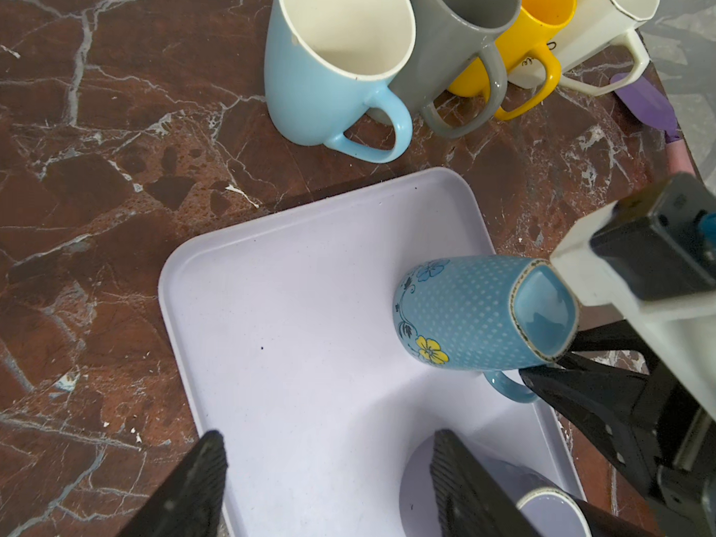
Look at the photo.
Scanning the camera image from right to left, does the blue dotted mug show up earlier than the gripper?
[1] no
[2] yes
[2] yes
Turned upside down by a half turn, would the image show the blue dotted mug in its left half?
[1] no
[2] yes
[2] yes
